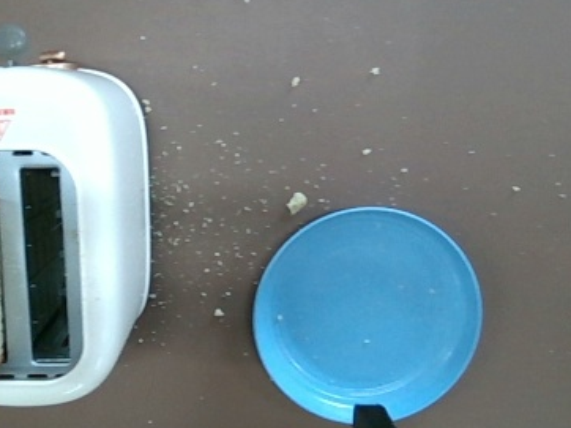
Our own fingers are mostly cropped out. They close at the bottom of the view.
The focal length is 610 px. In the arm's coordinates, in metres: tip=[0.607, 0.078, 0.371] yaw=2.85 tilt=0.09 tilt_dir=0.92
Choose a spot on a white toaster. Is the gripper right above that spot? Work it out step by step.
White toaster: at (106, 212)
Going straight down, the gripper lands at: (215, 183)
Gap right in the picture ~ -0.063 m
Gap up in the picture ~ 0.009 m (measured in the arm's xy plane; from this camera angle, the point appears below the landing spot)
Picture right, in the arm's axes = (cos(yaw), sin(yaw)) = (cos(2.85), sin(2.85)) = (-0.958, 0.287)
Picture up, in the arm's axes = (-sin(yaw), cos(yaw)) = (-0.287, -0.958)
Move = gap right * picture right + gap up * picture up = -0.063 * (-0.958, 0.287) + 0.009 * (-0.287, -0.958) = (0.058, -0.027) m
New position = tip + move = (0.607, 0.078) + (0.058, -0.027) = (0.665, 0.051) m
Length of the move = sqrt(0.058**2 + (-0.027)**2) = 0.064 m
Lined up (within 0.02 m)? 0.064 >= 0.02, so no
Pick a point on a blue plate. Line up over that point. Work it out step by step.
Blue plate: at (366, 310)
Going straight down, the gripper lands at: (215, 183)
Gap right in the picture ~ 0.133 m
Gap up in the picture ~ -0.117 m
Picture right, in the arm's axes = (cos(yaw), sin(yaw)) = (cos(2.85), sin(2.85)) = (-0.958, 0.287)
Picture up, in the arm's axes = (-sin(yaw), cos(yaw)) = (-0.287, -0.958)
Move = gap right * picture right + gap up * picture up = 0.133 * (-0.958, 0.287) + (-0.117) * (-0.287, -0.958) = (-0.094, 0.150) m
New position = tip + move = (0.607, 0.078) + (-0.094, 0.150) = (0.513, 0.228) m
Length of the move = sqrt((-0.094)**2 + 0.150**2) = 0.177 m
Already lined up (within 0.02 m)? 0.177 >= 0.02, so no
